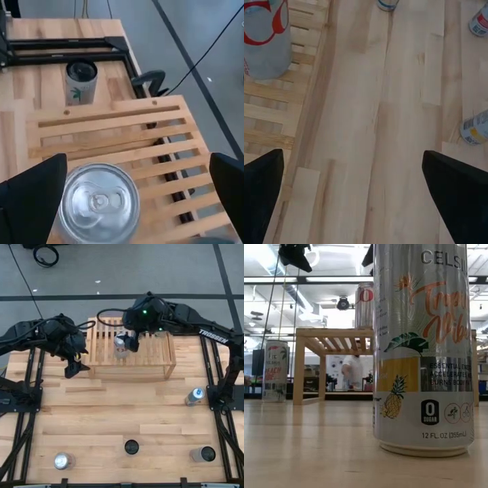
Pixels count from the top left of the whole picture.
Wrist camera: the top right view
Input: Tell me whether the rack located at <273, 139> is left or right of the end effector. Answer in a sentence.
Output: Relative to the end effector, the rack located at <273, 139> falls on the left.
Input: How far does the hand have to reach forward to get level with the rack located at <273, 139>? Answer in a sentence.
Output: The rack located at <273, 139> lies ahead of the gripper tips, along the gripper axis, by 4.8 in.
